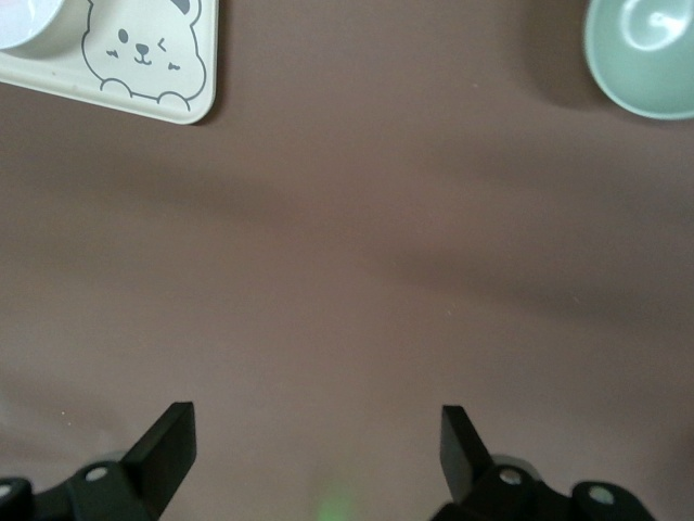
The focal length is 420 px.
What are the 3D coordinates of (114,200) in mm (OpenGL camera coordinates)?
(-243, 64, -430)

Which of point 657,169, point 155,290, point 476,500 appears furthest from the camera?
point 155,290

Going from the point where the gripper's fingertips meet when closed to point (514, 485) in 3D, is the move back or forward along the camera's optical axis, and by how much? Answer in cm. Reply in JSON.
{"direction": "back", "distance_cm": 6.4}

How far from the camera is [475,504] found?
93mm

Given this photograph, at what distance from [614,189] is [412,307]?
0.674 feet

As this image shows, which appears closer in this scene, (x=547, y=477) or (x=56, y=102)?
(x=56, y=102)

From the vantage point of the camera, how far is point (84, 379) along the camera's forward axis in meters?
0.558

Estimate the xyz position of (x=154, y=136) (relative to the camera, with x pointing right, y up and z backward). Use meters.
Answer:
(-0.184, 0.119, -0.393)

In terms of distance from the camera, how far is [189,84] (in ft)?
1.176

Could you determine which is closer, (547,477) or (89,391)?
(547,477)

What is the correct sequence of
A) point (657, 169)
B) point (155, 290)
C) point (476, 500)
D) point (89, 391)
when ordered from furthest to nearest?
1. point (89, 391)
2. point (155, 290)
3. point (657, 169)
4. point (476, 500)

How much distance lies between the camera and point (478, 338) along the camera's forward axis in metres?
0.429

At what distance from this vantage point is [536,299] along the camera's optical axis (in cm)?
39.9

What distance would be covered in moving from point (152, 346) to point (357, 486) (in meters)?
0.324

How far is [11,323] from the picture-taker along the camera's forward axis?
21.07 inches

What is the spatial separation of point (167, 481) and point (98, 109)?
15.05 inches

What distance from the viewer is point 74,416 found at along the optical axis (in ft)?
1.959

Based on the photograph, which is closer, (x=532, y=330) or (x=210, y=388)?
(x=532, y=330)

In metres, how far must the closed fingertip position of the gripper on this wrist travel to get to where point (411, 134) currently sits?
0.261

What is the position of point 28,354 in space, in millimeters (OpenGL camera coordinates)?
(-429, -123, -555)

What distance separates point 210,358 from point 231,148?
0.842ft

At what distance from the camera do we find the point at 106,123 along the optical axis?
15.54 inches

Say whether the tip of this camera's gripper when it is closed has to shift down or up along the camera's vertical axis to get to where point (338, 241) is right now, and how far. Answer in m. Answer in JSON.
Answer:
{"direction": "up", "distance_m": 0.080}

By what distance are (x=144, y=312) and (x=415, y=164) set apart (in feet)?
1.156

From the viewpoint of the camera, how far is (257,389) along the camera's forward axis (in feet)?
1.678

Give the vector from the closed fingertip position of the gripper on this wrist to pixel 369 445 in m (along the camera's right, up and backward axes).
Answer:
(0.035, -0.169, -0.359)

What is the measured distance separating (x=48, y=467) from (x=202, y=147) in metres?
0.622
